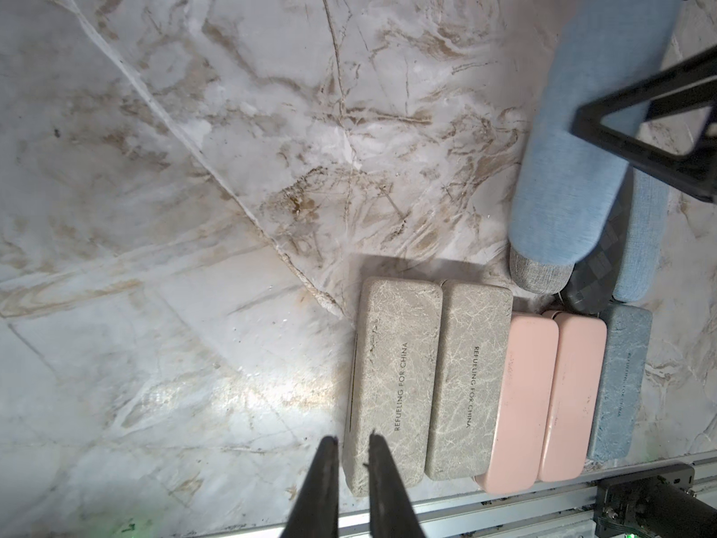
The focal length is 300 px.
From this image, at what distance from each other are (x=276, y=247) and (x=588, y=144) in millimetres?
223

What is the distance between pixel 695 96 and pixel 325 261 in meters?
0.244

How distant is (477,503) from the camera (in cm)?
31.1

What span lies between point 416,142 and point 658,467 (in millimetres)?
541

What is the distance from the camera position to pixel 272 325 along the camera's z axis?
0.751 feet

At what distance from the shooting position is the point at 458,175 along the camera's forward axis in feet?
0.919

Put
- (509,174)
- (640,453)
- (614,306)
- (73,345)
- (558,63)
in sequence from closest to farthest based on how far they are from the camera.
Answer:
1. (73,345)
2. (558,63)
3. (509,174)
4. (614,306)
5. (640,453)

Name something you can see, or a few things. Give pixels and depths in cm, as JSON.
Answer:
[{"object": "stone-grey flat cases", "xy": [396, 381], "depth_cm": 23.0}]

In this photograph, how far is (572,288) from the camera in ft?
0.985

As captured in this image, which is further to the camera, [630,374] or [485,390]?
[630,374]

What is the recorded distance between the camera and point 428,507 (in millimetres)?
289

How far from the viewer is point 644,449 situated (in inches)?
16.08

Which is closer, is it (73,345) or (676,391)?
(73,345)

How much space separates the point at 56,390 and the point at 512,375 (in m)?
0.345

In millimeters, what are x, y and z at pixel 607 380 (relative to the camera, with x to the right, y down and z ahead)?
(264, 111, 319)

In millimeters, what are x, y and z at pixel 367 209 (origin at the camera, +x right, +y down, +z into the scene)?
(7, -45, 251)

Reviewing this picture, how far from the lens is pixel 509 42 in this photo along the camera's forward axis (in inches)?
11.51

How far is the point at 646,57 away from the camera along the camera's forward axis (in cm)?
18.6
